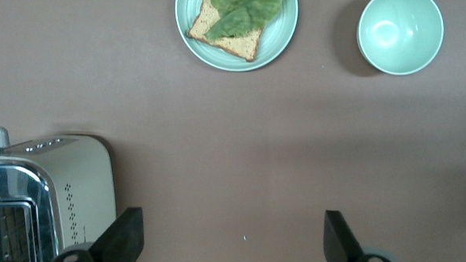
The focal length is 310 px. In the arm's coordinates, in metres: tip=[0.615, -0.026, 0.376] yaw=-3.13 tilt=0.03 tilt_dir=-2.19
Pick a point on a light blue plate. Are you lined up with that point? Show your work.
Light blue plate: at (276, 36)
Where the gripper would land: (243, 133)
Offset right in the image ≈ 0.058 m
Offset up in the image ≈ 0.164 m
Image right, in the arm's axes = (cos(yaw), sin(yaw)) = (cos(-3.13), sin(-3.13)) = (-1.000, -0.012)
Image up, in the arm's axes = (-sin(yaw), cos(yaw)) = (0.012, -1.000)
Move = offset right × image right + offset up × image up = 0.058 × (-1.000, -0.012) + 0.164 × (0.012, -1.000) = (-0.056, -0.165) m
Goal = tip + move = (0.615, -0.026) + (-0.056, -0.165) = (0.559, -0.191) m
Length of the move = √((-0.056)² + (-0.165)²) = 0.174 m
Lined up (within 0.02 m)? 0.174 ≥ 0.02, so no
